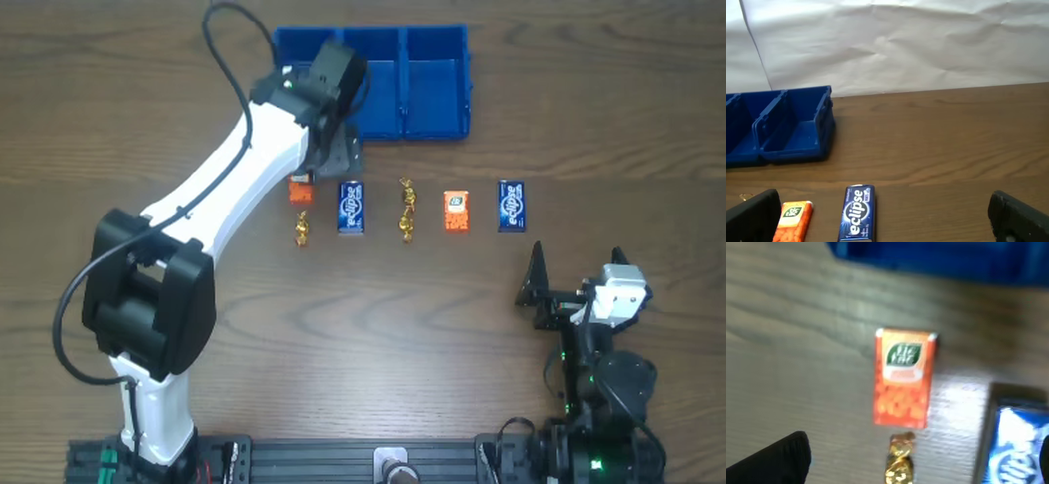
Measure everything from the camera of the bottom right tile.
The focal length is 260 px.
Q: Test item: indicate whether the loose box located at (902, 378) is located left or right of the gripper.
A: left
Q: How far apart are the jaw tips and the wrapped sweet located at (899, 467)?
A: about 0.102 meters
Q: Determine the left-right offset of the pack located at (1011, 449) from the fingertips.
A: right by 0.054 meters
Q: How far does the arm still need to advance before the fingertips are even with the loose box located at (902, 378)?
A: about 0.073 meters
